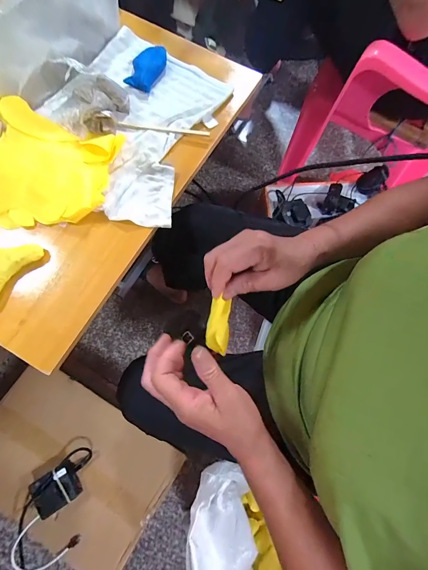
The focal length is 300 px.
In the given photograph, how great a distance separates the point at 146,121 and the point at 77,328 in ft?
1.144

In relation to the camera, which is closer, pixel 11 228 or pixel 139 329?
pixel 11 228

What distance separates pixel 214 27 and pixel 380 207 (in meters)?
1.163

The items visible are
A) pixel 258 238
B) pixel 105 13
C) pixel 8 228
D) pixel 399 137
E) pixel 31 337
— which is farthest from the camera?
pixel 399 137

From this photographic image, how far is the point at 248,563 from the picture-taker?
53.9cm

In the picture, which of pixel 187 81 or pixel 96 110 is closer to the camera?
pixel 96 110

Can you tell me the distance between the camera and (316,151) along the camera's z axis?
42.76 inches

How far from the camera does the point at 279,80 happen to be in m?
1.139

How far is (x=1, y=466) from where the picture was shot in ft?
2.101

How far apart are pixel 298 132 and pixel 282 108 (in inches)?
10.35

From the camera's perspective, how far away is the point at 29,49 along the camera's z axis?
485 mm

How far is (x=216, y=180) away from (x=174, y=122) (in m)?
0.561

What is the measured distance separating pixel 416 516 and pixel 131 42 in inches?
28.72

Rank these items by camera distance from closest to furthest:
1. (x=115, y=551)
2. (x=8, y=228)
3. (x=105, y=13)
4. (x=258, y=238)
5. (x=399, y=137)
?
1. (x=258, y=238)
2. (x=8, y=228)
3. (x=105, y=13)
4. (x=115, y=551)
5. (x=399, y=137)

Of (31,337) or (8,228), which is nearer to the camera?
(31,337)

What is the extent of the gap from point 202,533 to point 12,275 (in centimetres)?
52.4

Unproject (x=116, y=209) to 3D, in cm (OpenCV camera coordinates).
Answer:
(-14.6, -11.2, 43.8)

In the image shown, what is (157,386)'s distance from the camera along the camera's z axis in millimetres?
269

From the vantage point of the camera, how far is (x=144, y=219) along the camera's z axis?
1.445ft

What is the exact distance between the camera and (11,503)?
0.628 m

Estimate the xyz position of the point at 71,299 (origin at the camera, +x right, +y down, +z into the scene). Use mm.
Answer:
(-204, 21, 423)

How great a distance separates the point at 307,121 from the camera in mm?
930

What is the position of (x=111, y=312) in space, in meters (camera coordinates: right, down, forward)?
(-0.314, 0.085, 0.905)
